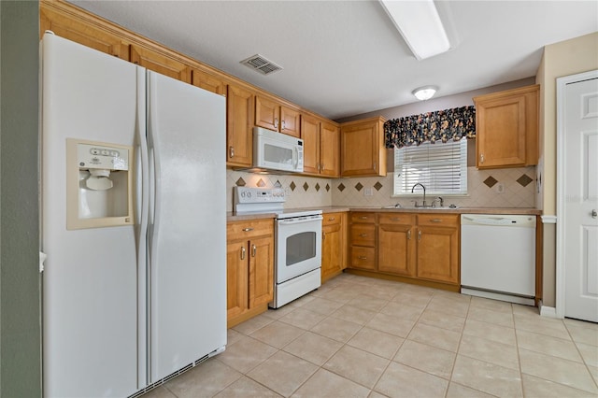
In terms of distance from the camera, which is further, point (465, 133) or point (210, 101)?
point (465, 133)

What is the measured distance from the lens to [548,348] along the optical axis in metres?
1.96

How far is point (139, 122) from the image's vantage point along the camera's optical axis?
145 cm

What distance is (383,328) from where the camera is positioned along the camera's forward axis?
89.6 inches

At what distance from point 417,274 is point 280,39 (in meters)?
2.91

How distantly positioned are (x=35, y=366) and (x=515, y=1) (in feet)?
9.41

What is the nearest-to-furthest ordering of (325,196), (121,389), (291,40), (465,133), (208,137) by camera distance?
1. (121,389)
2. (208,137)
3. (291,40)
4. (465,133)
5. (325,196)

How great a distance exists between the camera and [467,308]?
267cm

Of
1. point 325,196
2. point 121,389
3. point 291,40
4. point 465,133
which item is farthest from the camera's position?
point 325,196

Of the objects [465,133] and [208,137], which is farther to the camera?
[465,133]

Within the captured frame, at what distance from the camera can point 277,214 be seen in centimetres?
264

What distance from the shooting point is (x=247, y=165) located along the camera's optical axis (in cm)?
283

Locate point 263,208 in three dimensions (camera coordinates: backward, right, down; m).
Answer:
(-3.05, -0.39, 0.11)

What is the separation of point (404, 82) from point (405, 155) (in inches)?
44.6

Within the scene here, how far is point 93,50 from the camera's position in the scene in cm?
131

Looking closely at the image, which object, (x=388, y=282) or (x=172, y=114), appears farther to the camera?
(x=388, y=282)

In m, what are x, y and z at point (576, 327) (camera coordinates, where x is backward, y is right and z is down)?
(-2.26, 2.27, 1.05)

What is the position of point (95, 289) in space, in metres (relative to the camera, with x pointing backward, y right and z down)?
(-1.31, -0.96, 0.43)

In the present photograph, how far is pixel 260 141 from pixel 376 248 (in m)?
2.03

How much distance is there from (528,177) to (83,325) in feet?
13.4

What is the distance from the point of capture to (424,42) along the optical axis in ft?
7.43

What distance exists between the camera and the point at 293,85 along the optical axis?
3.23 metres

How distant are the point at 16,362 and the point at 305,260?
2.66m
